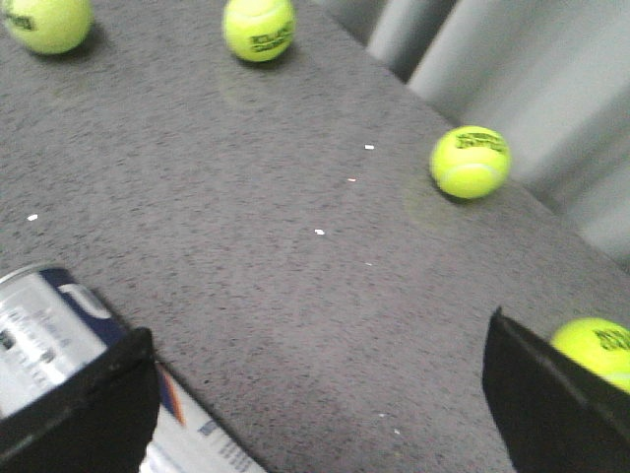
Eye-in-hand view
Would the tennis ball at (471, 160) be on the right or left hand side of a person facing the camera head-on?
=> left
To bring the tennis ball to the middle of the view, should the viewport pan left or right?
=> right
